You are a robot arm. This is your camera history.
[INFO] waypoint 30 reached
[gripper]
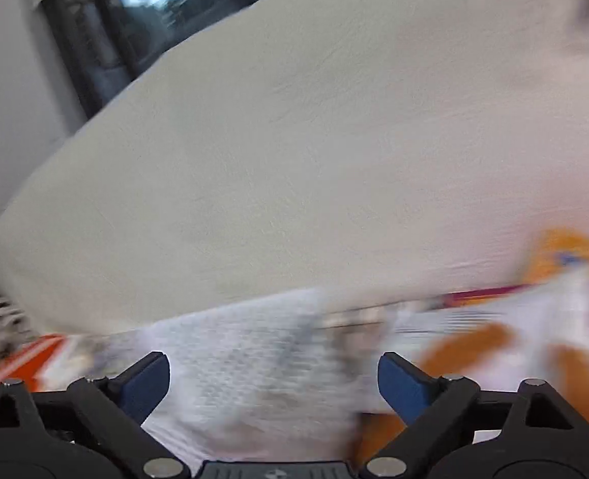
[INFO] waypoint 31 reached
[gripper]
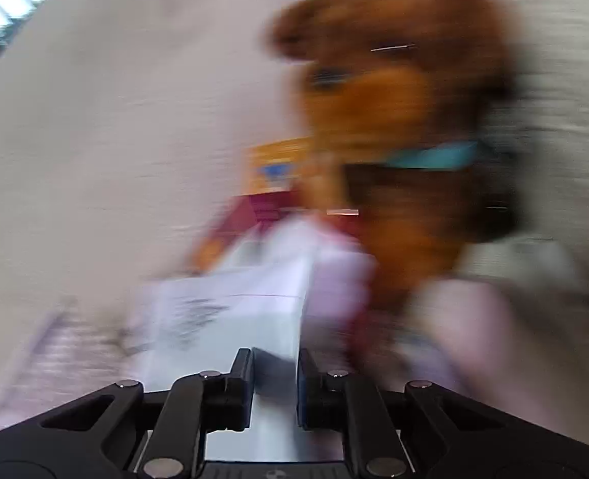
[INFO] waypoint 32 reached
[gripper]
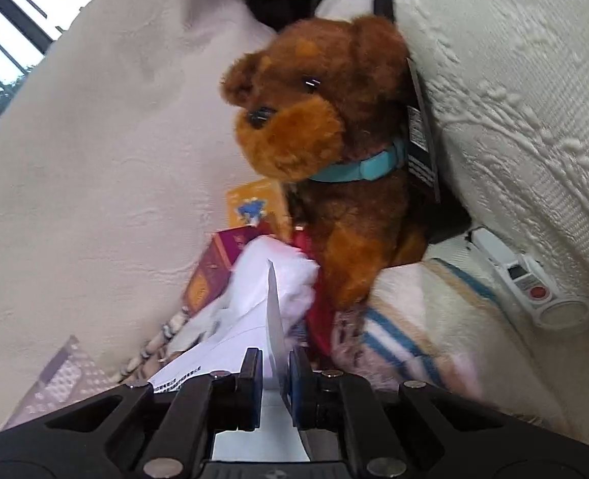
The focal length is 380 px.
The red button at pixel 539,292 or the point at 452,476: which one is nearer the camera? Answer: point at 452,476
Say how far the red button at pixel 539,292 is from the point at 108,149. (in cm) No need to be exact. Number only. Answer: 48
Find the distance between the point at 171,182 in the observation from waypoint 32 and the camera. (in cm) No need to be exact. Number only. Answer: 46
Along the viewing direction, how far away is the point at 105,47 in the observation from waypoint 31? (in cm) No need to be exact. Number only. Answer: 35
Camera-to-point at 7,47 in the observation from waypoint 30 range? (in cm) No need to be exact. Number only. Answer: 141
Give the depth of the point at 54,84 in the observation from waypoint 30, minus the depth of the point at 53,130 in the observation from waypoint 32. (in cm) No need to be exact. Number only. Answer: 114
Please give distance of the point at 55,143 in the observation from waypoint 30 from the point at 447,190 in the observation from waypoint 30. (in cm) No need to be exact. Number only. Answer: 180
